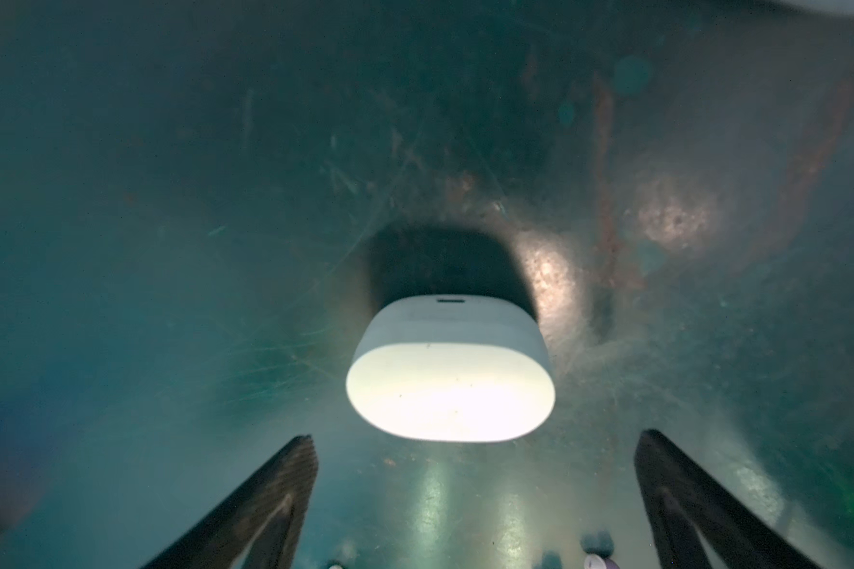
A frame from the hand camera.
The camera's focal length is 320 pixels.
Prompt: State the up/down offset of the cream-white oval charging case at pixel (x=450, y=386) from the gripper's pointing line in the gripper's frame.
Response: Up by 2.1 cm

Prompt: what's the side-to-side gap from the fingers to the cream-white oval charging case at pixel (x=450, y=386)
Response: Left by 0.4 cm

